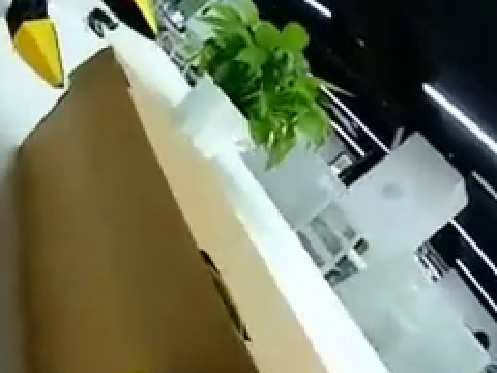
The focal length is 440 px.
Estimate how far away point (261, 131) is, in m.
0.84
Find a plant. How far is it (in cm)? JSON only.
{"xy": [251, 56], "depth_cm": 78.6}
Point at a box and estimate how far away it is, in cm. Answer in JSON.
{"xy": [145, 278], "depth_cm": 16.0}
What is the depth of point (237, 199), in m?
0.93
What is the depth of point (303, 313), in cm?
71.1
